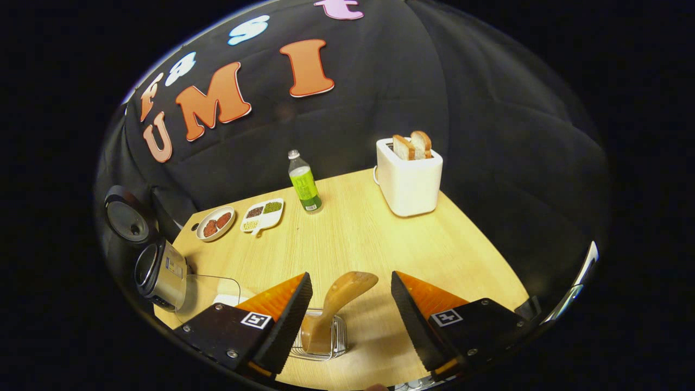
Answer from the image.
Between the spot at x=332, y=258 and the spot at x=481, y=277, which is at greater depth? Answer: It would be the spot at x=332, y=258.
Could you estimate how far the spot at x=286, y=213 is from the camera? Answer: Estimated at 551 millimetres.
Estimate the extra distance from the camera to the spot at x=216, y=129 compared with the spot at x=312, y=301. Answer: Estimated 231 millimetres.
